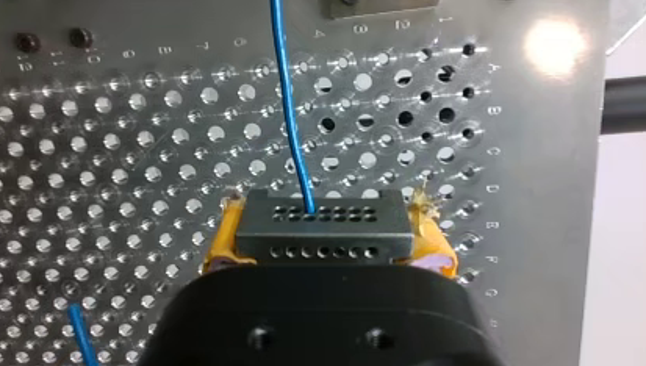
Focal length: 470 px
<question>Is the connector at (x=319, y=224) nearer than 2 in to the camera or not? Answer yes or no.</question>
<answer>No.</answer>
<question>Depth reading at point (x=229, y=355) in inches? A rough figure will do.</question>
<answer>Approximately 3 in.</answer>
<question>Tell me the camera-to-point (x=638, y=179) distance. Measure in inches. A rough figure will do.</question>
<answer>I'd say 11 in.</answer>
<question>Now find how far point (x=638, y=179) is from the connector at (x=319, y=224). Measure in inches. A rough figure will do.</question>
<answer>About 9 in.</answer>
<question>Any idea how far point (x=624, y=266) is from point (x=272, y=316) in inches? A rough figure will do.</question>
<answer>Straight line: 11 in.</answer>
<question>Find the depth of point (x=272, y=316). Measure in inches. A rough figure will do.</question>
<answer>Maybe 3 in.</answer>
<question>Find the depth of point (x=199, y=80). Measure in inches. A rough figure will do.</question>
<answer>10 in or so.</answer>
